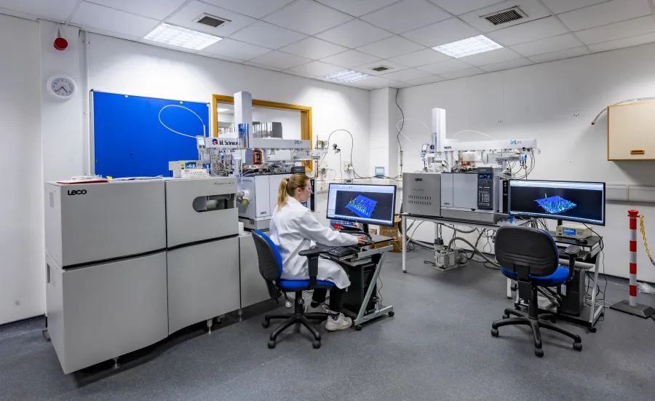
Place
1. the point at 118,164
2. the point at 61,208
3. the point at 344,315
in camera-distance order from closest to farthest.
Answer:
the point at 61,208, the point at 344,315, the point at 118,164

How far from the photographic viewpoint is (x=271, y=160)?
3.21m

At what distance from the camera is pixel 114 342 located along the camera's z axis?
217cm

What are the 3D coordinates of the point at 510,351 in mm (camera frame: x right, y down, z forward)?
(1191, 985, 2404)

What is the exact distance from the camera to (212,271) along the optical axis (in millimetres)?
2693

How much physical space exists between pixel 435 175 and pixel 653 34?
91.2 inches

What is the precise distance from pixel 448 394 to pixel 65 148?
11.0 feet

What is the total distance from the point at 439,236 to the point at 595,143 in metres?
1.96

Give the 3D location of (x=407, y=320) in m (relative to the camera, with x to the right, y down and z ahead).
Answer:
(0.63, 0.95, 2.91)

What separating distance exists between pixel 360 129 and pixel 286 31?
2.67m

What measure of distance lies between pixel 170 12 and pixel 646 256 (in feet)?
16.3

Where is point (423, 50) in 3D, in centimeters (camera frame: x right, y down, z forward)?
(102, -158, 390)

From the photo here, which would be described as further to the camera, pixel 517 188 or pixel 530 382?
pixel 517 188

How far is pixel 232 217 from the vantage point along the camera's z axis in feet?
9.16

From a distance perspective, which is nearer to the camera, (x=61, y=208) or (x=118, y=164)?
(x=61, y=208)

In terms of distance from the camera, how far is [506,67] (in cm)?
457

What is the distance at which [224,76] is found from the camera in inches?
163

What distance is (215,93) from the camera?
13.3 feet

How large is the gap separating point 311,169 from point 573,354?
355 centimetres

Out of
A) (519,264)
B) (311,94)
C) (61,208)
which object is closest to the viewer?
(61,208)

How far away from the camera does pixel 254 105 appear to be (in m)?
4.49

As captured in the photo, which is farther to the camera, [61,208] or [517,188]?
[517,188]

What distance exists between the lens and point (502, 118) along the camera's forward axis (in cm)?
474
